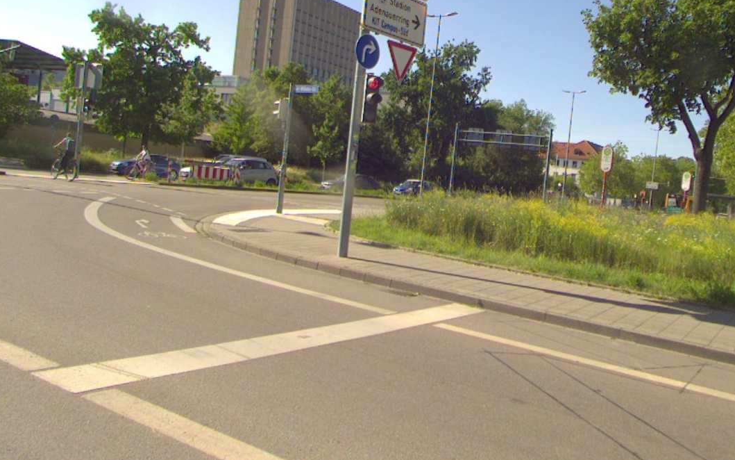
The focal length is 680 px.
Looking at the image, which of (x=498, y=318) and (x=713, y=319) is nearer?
(x=498, y=318)

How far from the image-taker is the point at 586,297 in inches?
416

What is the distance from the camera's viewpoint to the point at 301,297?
351 inches

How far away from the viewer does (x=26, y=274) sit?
27.3 ft

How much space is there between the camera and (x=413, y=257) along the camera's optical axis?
13.2 metres

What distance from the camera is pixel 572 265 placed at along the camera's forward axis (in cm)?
1286

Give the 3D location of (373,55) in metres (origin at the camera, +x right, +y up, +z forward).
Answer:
(0.11, 2.98, 12.05)

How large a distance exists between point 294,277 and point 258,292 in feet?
5.17

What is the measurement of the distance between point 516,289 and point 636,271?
3461mm

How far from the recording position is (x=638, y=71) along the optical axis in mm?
25994

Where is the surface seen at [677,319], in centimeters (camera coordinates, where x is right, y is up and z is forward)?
(442, -122, 950)

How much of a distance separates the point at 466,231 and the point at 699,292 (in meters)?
5.39

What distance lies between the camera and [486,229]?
48.8 ft

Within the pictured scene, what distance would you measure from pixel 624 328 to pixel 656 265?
470 centimetres

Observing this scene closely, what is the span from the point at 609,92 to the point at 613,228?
1299 cm

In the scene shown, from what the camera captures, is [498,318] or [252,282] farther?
[252,282]

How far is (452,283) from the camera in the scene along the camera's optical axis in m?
10.7

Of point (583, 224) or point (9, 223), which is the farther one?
point (583, 224)

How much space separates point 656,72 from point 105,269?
20817mm

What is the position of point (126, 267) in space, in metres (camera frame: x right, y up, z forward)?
(-3.28, -0.48, 9.72)

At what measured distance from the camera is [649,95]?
26767 mm

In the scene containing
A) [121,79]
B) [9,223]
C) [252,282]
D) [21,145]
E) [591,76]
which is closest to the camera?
[252,282]

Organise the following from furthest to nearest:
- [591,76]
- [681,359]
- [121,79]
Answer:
1. [121,79]
2. [591,76]
3. [681,359]
